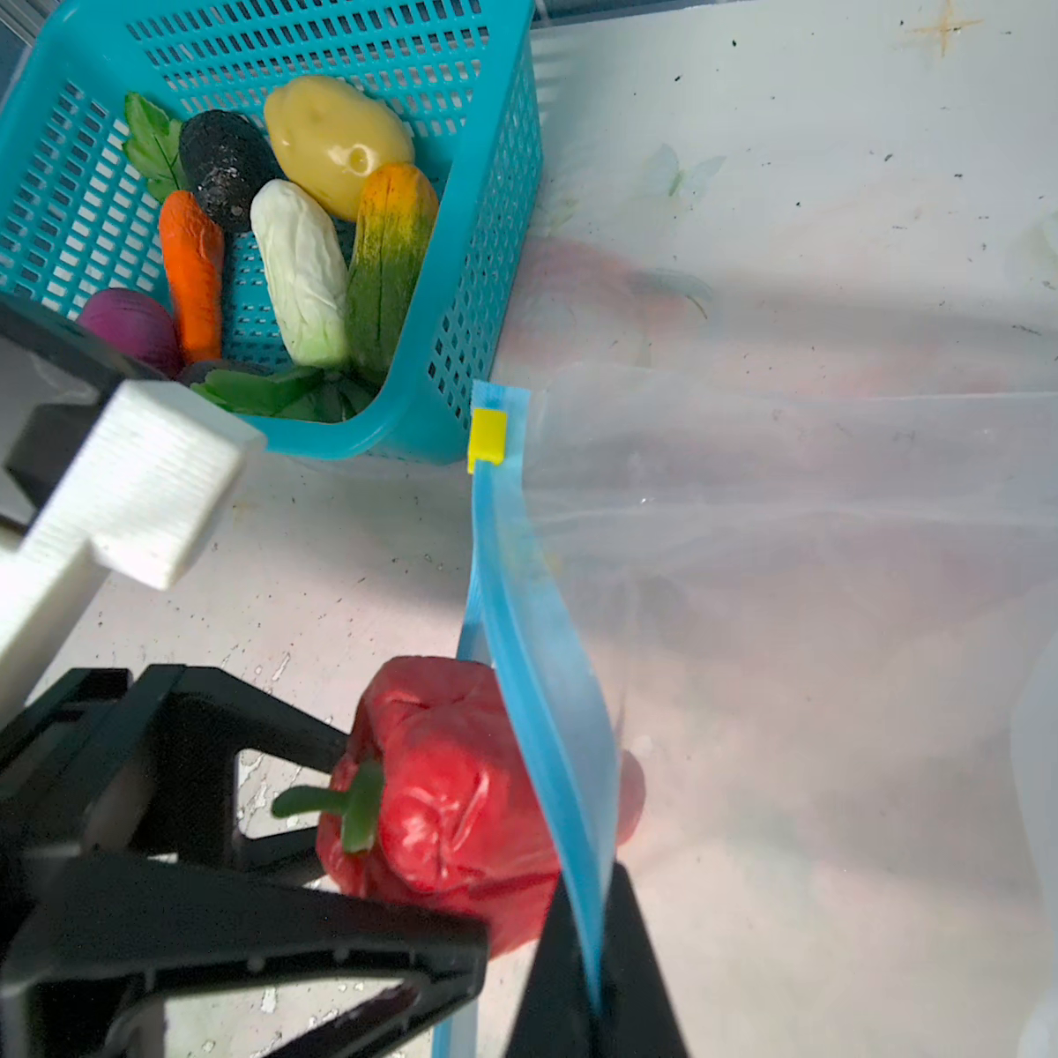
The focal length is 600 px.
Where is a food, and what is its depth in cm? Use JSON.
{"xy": [333, 130], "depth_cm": 34.2}
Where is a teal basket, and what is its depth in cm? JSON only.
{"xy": [56, 218], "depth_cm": 38.8}
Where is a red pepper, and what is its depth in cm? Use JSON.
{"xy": [433, 828], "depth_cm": 12.2}
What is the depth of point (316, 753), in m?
0.161
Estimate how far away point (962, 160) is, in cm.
29.1
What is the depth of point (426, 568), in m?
0.326
